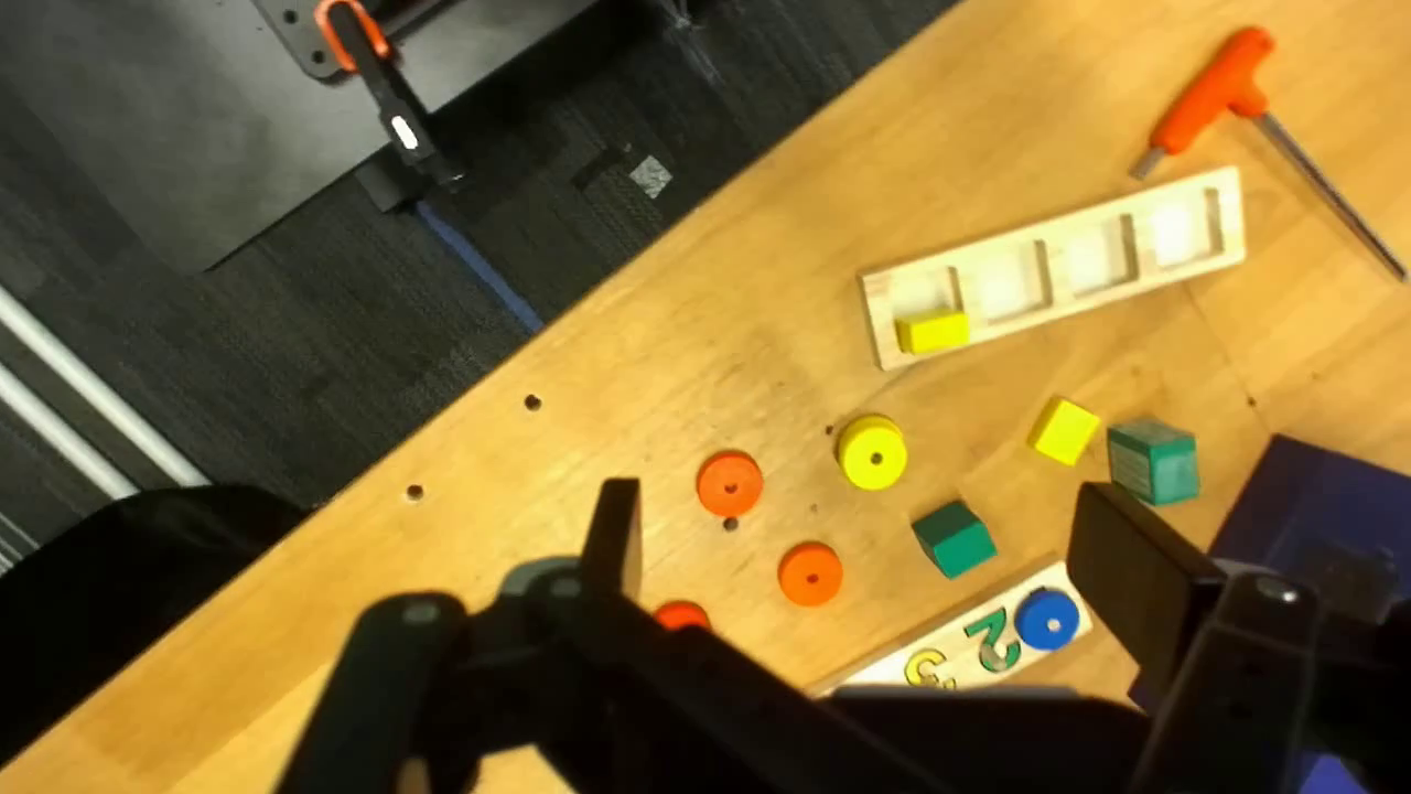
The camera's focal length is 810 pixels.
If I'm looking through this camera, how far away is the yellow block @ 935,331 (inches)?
16.6 in

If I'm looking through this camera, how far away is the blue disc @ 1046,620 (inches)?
19.0 in

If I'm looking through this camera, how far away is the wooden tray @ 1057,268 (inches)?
17.3 in

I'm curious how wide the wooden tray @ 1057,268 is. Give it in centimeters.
5.5 cm

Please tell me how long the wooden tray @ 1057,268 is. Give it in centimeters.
22.0 cm

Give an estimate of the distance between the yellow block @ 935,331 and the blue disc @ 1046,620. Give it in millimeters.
196 mm

